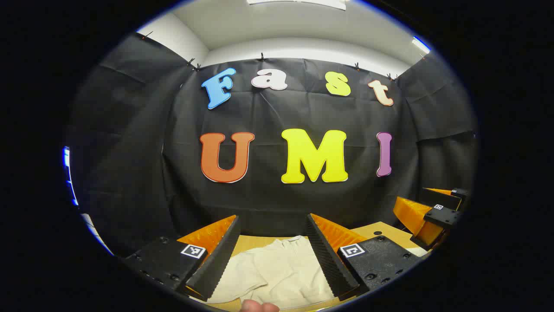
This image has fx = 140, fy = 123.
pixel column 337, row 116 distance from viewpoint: 0.67 m
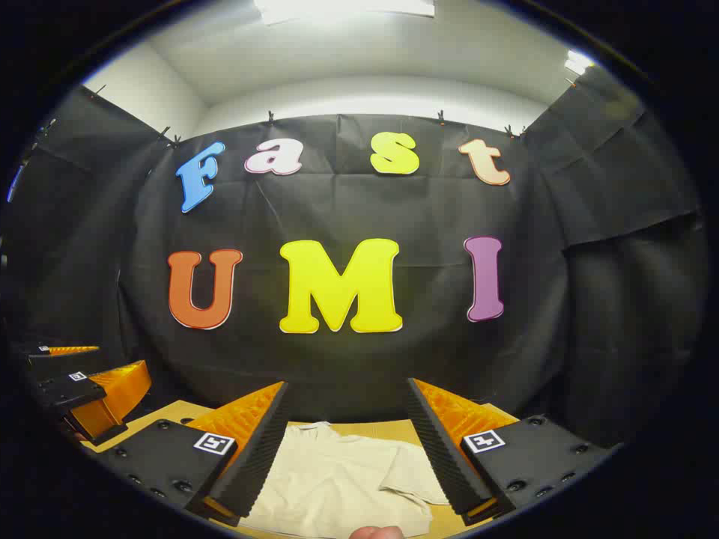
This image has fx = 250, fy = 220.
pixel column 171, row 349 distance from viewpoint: 0.62 m
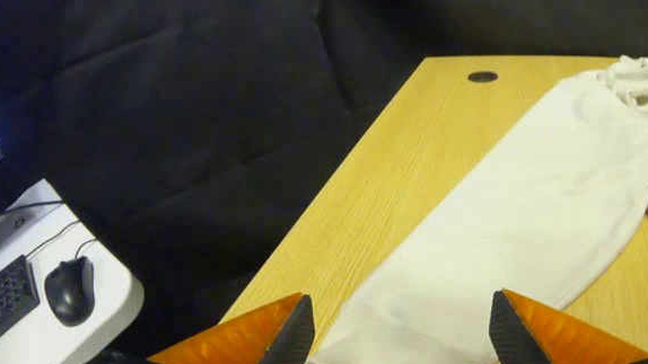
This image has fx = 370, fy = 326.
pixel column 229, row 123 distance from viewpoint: 0.71 m
